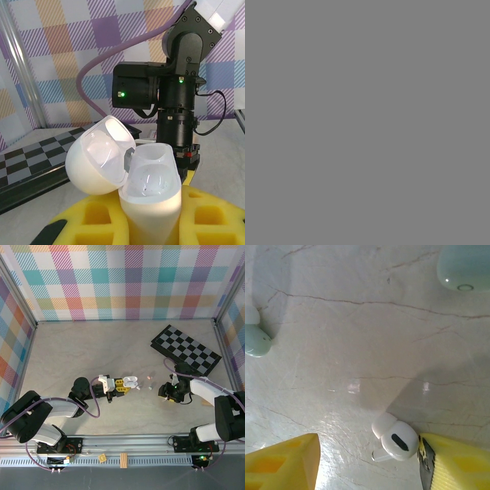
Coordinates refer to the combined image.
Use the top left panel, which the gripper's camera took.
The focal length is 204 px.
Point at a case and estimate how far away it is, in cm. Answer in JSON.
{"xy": [148, 206], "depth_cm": 5.8}
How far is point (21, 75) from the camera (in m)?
0.73
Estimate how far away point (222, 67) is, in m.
0.64
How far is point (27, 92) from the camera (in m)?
0.75
